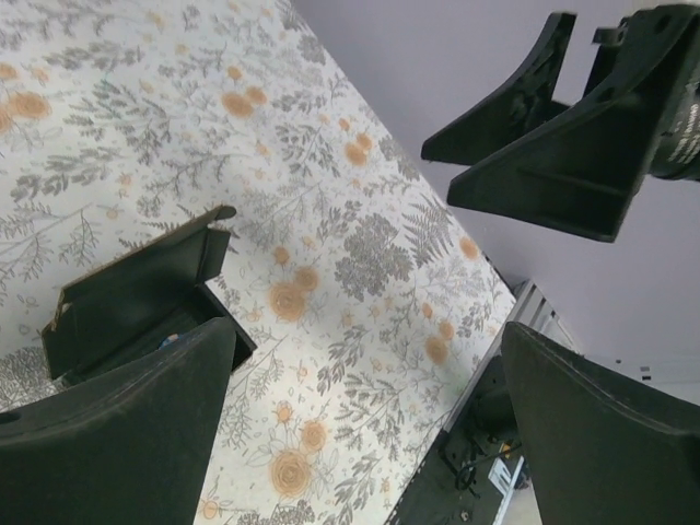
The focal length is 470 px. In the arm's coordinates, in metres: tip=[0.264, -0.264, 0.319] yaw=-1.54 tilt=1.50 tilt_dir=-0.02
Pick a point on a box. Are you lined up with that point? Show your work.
Box: at (143, 300)
Going straight down, the gripper lands at: (129, 478)
Offset right in the picture ≈ -0.037 m, ignoring height (the point only appears right of the landing spot because of the viewpoint)
Offset up in the picture ≈ 0.113 m
Picture right, in the arm's axes = (cos(yaw), sin(yaw)) = (cos(-1.54), sin(-1.54)) = (0.031, -1.000)
Picture up, in the arm's axes = (-sin(yaw), cos(yaw)) = (1.000, 0.031)
Move = offset right × picture right + offset up × picture up = -0.037 × (0.031, -1.000) + 0.113 × (1.000, 0.031) = (0.112, 0.041) m
Goal = tip + move = (0.264, -0.264) + (0.112, 0.041) = (0.376, -0.223) m
Length of the move = √(0.112² + 0.041²) = 0.119 m
Lined up (within 0.02 m)? 0.119 ≥ 0.02, so no
